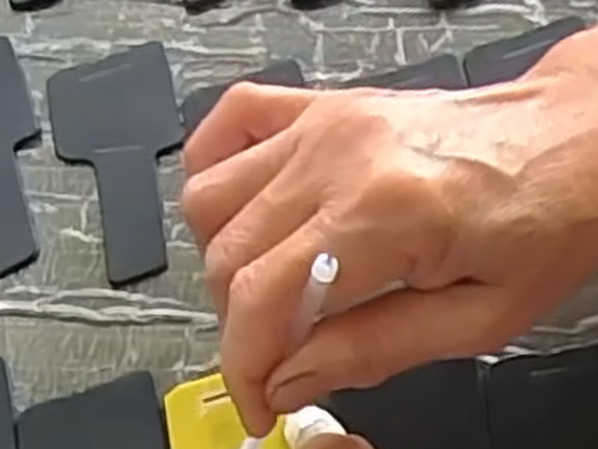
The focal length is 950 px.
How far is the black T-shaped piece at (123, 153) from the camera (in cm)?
33.8
